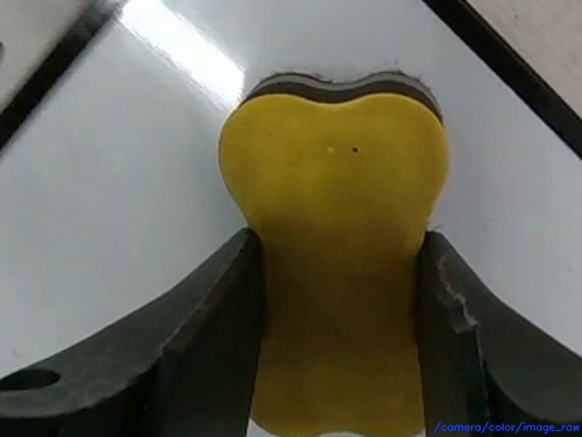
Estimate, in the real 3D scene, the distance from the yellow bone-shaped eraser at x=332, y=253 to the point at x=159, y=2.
approx 56 mm

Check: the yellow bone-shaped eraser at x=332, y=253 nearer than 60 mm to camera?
No

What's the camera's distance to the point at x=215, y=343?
It's 107 mm away.

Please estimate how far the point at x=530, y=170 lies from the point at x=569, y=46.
Somewhere around 118 mm.

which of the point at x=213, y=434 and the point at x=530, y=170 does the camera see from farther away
The point at x=530, y=170 is further away.

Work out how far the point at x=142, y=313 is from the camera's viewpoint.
Estimated at 105 mm.

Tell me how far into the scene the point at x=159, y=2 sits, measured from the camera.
138 mm or so.

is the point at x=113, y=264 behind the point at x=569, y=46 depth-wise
No

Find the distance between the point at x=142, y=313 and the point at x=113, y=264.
~61 mm

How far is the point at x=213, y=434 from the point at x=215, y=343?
Somewhere around 13 mm.

